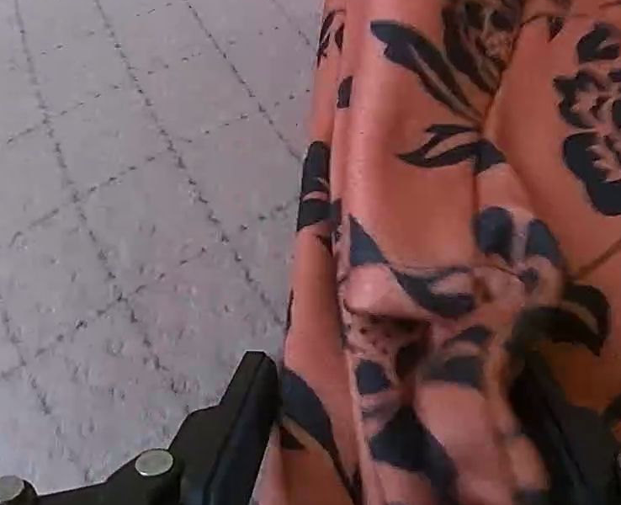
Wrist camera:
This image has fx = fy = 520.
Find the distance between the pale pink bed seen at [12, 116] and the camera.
18.0cm.
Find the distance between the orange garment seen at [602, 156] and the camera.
13.0cm.
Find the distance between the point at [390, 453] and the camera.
9.7cm.
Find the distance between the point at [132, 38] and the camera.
20.3cm.
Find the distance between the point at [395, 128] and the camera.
12.0cm.
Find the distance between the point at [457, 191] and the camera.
11.7cm.
